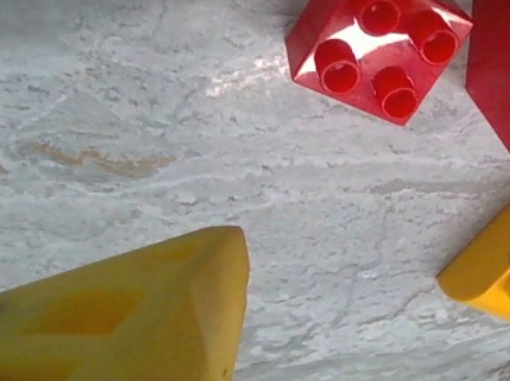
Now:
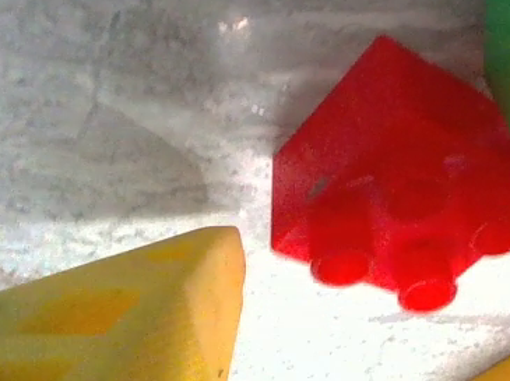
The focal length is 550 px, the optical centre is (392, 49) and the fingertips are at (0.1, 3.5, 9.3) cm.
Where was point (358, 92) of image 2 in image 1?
out of view
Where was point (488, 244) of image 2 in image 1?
[435, 58]
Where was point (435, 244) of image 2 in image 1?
[401, 67]
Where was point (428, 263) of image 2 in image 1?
[398, 79]
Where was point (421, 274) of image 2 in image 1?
[395, 86]
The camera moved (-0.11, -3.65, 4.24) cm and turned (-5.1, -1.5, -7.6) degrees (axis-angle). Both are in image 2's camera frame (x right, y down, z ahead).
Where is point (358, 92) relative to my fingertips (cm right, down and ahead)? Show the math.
Match in image 1: out of view, so can't triangulate
Depth ≈ 8.2 cm
Right of the camera = (x − centre x) × depth / focal length = (358 − 392) × 8.2 / 550 = -0.5 cm
Down from the camera = (y − centre y) × depth / focal length = (92 − 49) × 8.2 / 550 = 0.6 cm
From the fingertips = (right, down, depth) − fingertips = (-0.5, 0.6, 8.2) − (0.1, 3.5, 9.3) = (-0.6, -2.9, -1.1) cm
If I closed now, would that point be between the fingertips? no
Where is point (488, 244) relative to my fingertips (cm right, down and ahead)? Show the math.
Match in image 1: (435, 58)
Lens distortion: small
Corrected for the turn = (435, 58) rotated by (5.1, 1.5, 7.6) degrees = (451, 16)
Shift in y = 16 − 244 = -228 px
Pixels from centre = 16 − 49 = -33 px
Depth = (focal length × move down − pixels from centre × move ahead) / shift = (550 × (-3.65) − (-33) × 4.24) / (-228) = (-2007.5 − (-139.92)) / (-228) = -1867.58 / (-228) = 8.2 cm
Right of the camera = (x − centre x) × depth / focal length = (488 − 392) × 8.2 / 550 = 1.4 cm
Down from the camera = (y − centre y) × depth / focal length = (244 − 49) × 8.2 / 550 = 2.9 cm
From the fingertips = (right, down, depth) − fingertips = (1.4, 2.9, 8.2) − (0.1, 3.5, 9.3) = (1.3, -0.6, -1.1) cm
If I closed now, would that point be between the fingertips? yes
